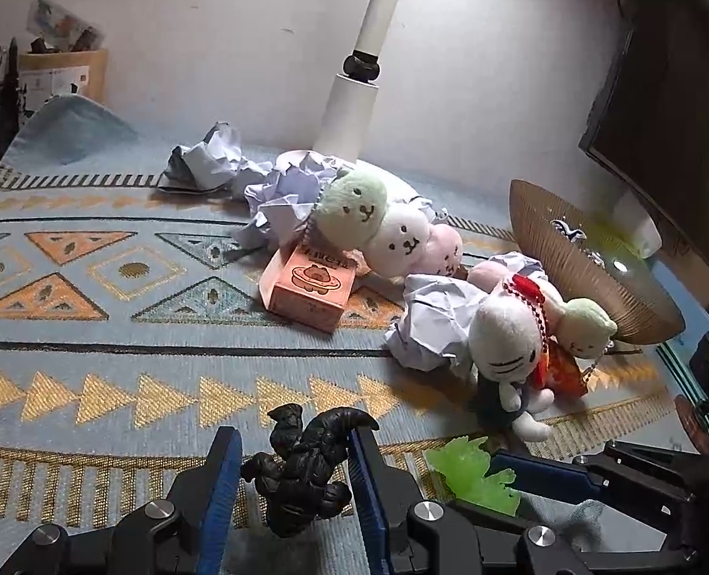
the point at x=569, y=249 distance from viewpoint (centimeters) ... 30
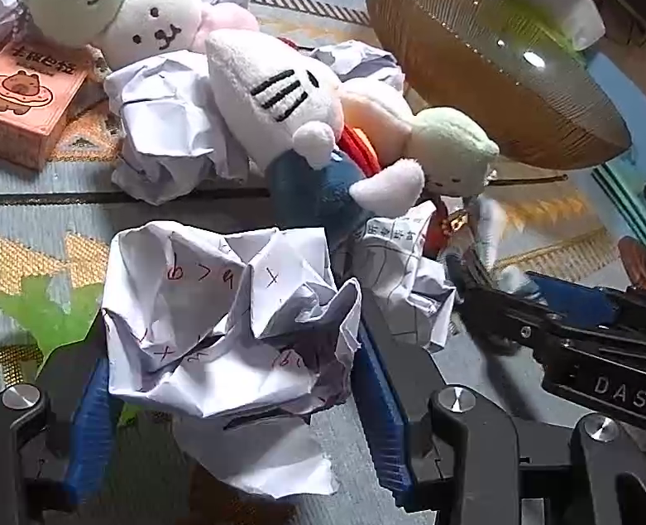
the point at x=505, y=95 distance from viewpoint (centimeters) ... 28
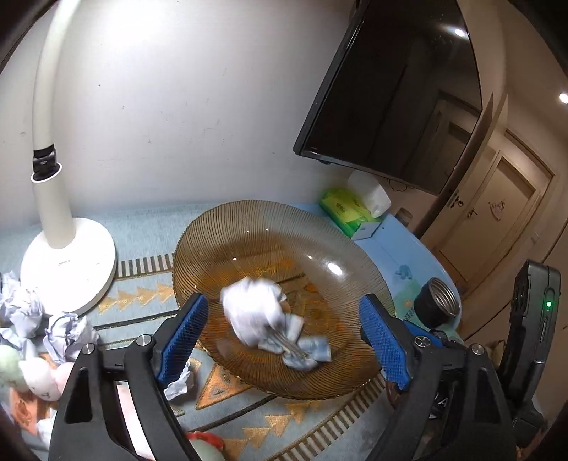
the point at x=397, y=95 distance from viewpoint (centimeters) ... 28
